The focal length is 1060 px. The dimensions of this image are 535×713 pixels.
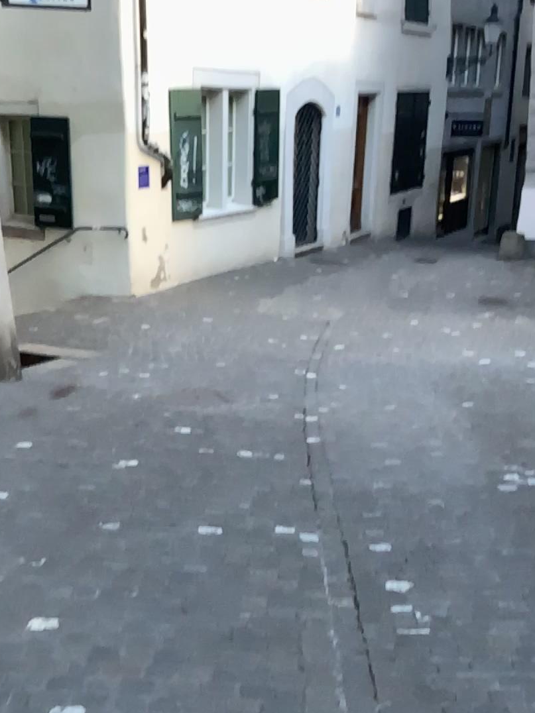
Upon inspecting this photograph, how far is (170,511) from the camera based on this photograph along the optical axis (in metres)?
4.74

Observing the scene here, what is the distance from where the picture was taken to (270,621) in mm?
3527

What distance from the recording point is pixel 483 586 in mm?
3909

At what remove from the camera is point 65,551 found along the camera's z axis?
13.5ft
